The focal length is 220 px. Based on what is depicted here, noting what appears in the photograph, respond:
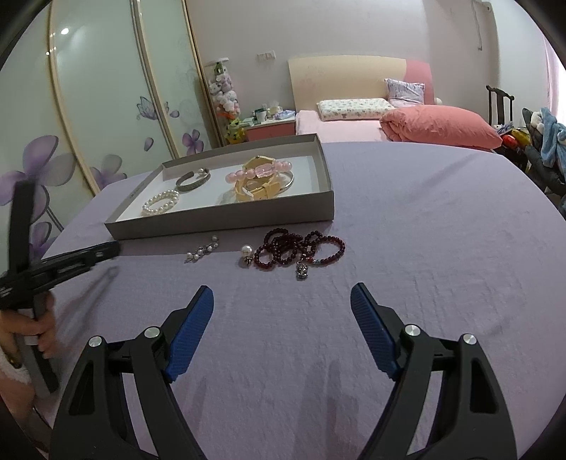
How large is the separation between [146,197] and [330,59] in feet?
6.758

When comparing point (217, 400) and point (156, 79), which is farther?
point (156, 79)

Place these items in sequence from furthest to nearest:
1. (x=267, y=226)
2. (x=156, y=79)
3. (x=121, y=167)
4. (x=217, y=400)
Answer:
(x=156, y=79) → (x=121, y=167) → (x=267, y=226) → (x=217, y=400)

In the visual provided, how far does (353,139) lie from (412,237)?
1.189 meters

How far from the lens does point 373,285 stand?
157 millimetres

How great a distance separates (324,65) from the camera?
5.224ft

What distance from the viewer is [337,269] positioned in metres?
0.175

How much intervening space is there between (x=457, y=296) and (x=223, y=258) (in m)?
0.217

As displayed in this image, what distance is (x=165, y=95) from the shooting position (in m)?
1.249

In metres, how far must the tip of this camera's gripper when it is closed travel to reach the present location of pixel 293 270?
0.055

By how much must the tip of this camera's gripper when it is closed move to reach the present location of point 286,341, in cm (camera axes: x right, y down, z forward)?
(0.2, 4.0, 0.7)

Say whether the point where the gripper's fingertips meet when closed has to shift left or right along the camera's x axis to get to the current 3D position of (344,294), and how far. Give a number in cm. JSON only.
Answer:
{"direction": "right", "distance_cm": 4.5}

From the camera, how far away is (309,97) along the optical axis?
1800 mm

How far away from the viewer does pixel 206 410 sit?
0.328 ft

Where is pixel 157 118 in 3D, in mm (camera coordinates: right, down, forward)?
(-900, -800, 1229)

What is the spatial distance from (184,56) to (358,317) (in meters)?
2.304

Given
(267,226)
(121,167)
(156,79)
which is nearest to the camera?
(267,226)

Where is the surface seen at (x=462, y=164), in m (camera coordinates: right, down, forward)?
(0.324, -0.118, 0.280)

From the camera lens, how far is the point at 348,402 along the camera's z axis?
0.313ft

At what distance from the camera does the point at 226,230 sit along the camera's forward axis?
0.239 meters

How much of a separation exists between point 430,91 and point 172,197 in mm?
2453

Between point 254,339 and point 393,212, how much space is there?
0.188 metres

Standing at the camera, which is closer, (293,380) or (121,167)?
(293,380)

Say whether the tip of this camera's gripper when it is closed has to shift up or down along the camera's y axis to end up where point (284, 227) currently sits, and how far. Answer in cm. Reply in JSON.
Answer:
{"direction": "up", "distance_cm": 3.9}

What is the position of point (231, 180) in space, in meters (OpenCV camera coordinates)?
(-0.066, -0.063, 0.269)

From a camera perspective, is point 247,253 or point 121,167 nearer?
point 247,253

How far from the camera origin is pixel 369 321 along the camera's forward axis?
0.281 ft
